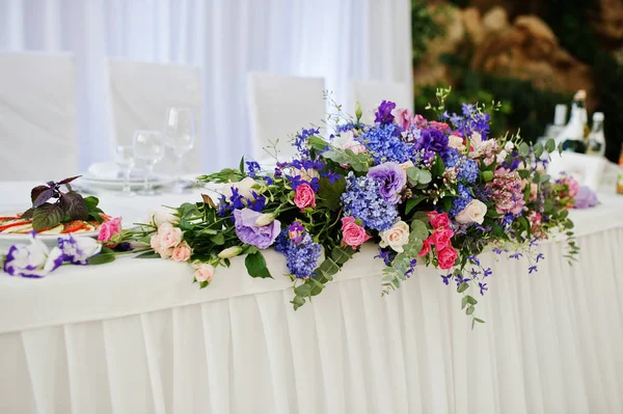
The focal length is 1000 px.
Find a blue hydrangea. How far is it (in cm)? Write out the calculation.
Position in the image: (368, 203)
Endpoints: (346, 177), (390, 226)
Span in the image = sqrt((390 - 346)**2 + (226 - 177)**2) = 66 px
Physical span ~ 13.6 cm
Distance = focal length * physical span / span in the image = 1000 * 13.6 / 66 = 206.1 cm
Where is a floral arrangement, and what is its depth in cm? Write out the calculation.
Position in the image: (376, 204)
Endpoints: (133, 236), (575, 183)
Span in the image = sqrt((575 - 133)**2 + (236 - 183)**2) = 445 px
Physical span ~ 94.7 cm
Distance = focal length * physical span / span in the image = 1000 * 94.7 / 445 = 212.8 cm
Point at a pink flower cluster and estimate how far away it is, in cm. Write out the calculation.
Position in the image: (440, 241)
Endpoints: (436, 212), (444, 269)
Span in the image = sqrt((444 - 436)**2 + (269 - 212)**2) = 58 px
Physical span ~ 12.3 cm
Distance = focal length * physical span / span in the image = 1000 * 12.3 / 58 = 212.1 cm
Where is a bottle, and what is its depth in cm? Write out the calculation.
Position in the image: (575, 127)
Endpoints: (570, 150), (581, 90)
Span in the image = sqrt((581 - 570)**2 + (150 - 90)**2) = 61 px
Physical span ~ 21.6 cm
Distance = focal length * physical span / span in the image = 1000 * 21.6 / 61 = 354.1 cm
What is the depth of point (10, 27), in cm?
449.9
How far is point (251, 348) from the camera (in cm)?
208.9
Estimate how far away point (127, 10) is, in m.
4.955
